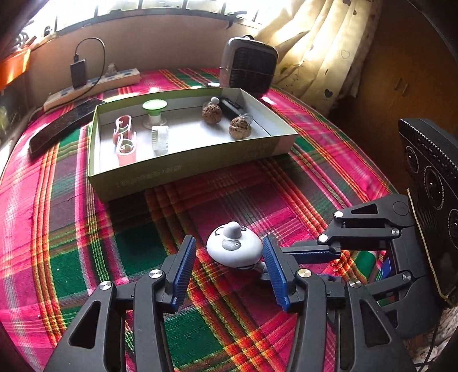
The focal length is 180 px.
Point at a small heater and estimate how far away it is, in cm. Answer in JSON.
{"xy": [249, 66], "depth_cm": 28.1}
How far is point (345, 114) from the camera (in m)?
0.805
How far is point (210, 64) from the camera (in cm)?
49.6
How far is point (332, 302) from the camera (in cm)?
6.1
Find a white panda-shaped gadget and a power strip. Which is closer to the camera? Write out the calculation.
White panda-shaped gadget: at (233, 252), depth ≈ 11.0 cm
Power strip: at (95, 90), depth ≈ 25.8 cm
Comparison: 11.0 < 25.8
Closer to the camera: white panda-shaped gadget
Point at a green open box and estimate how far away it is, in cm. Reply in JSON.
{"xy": [186, 169], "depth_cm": 16.0}
